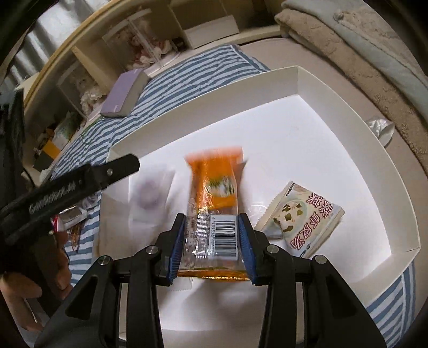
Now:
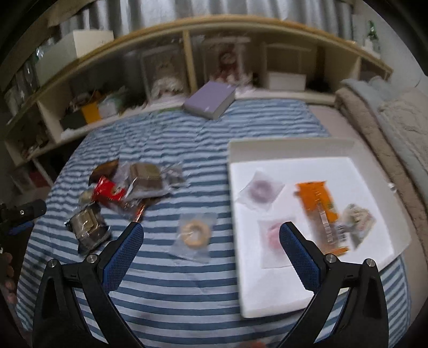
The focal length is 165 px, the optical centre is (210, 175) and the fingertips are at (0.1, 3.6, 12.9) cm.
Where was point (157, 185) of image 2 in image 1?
[77, 212]
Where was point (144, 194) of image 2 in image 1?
[70, 224]
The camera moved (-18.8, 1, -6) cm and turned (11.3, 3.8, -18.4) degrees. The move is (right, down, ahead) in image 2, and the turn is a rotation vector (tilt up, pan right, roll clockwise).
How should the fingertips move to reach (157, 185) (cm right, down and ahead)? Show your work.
Same point in image 1: (77, 212)
Lens distortion: too large to triangulate
Depth ≈ 25.2 cm
Right of the camera ≈ -8.4 cm
Down from the camera ≈ 1.6 cm
Offset = (right, down, depth) − fingertips = (-8.4, 1.6, 25.2) − (0.1, 3.6, 12.9) = (-8.5, -2.0, 12.3) cm
Is that point where the fingertips would close? no
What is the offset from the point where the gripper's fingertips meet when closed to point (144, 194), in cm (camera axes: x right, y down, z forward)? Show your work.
Same point in image 1: (70, 224)
Lens distortion: too large to triangulate
Depth ≈ 24.0 cm
Right of the camera ≈ -10.2 cm
Down from the camera ≈ 2.9 cm
Offset = (right, down, depth) − fingertips = (-10.2, 2.9, 24.0) − (0.1, 3.6, 12.9) = (-10.3, -0.7, 11.1) cm
Is that point where the fingertips would close? no
